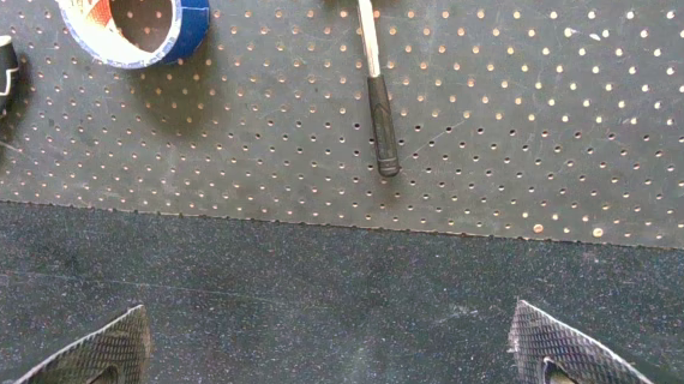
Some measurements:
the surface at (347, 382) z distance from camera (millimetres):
263
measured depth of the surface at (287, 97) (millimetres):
351
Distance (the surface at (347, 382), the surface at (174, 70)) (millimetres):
300
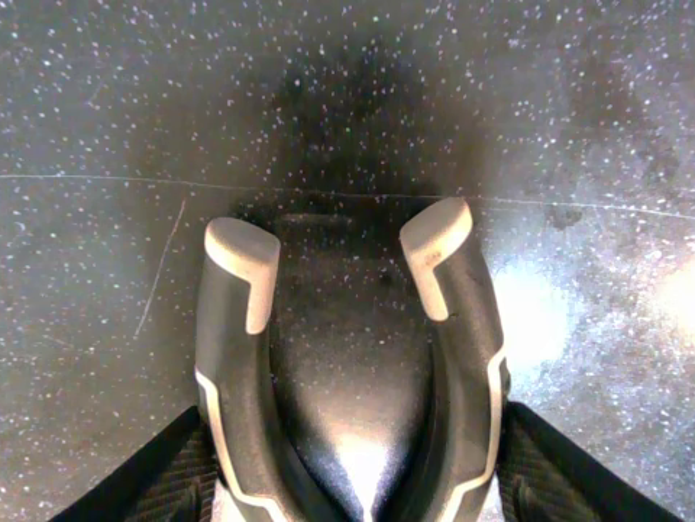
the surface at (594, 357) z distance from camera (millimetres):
115
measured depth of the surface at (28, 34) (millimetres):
90
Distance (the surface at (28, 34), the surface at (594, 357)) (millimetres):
142
